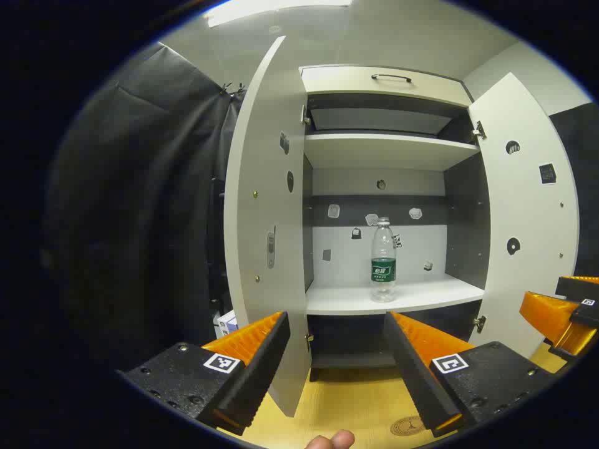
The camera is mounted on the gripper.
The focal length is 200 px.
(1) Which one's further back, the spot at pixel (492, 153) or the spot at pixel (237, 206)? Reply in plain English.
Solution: In terms of distance to the camera, between the spot at pixel (492, 153) and the spot at pixel (237, 206) the larger belongs to the spot at pixel (492, 153).
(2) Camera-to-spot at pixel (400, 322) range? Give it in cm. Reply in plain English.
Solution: In this image, the depth of the spot at pixel (400, 322) is roughly 10.9 cm.
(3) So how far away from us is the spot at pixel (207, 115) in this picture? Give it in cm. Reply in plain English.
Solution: The distance from the camera to the spot at pixel (207, 115) is 66.0 cm.
